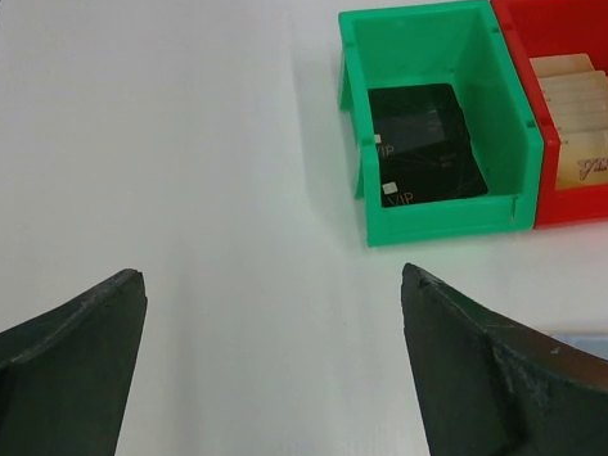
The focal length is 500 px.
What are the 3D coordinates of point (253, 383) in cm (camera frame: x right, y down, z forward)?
(-3.5, 10.9, 35.2)

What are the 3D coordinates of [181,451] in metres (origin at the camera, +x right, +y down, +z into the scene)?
(-0.082, 0.150, 0.334)

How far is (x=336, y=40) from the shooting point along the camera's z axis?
487mm

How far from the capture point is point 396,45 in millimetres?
420

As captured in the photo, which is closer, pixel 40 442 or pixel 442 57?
pixel 40 442

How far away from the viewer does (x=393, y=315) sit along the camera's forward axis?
0.372 metres

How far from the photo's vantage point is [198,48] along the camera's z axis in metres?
0.487

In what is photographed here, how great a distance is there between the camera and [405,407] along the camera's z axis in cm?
34.6

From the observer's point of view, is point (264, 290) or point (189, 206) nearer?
point (264, 290)

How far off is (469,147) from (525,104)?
0.073 meters

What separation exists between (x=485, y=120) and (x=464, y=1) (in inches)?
3.71

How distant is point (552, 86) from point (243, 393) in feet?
1.151

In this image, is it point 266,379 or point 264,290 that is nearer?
point 266,379

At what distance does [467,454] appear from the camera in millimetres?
101

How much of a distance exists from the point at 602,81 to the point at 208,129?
0.336 meters

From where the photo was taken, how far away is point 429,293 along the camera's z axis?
0.124 m

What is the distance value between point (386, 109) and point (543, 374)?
0.388 meters

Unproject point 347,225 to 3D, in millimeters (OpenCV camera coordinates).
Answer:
(34, -2, 403)

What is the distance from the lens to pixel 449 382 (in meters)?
0.109

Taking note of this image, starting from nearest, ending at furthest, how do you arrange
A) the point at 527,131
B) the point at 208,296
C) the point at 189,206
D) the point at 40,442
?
the point at 40,442
the point at 527,131
the point at 208,296
the point at 189,206

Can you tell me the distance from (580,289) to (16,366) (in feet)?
1.289

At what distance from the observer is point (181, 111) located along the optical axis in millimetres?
454

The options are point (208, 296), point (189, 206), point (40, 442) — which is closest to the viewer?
point (40, 442)
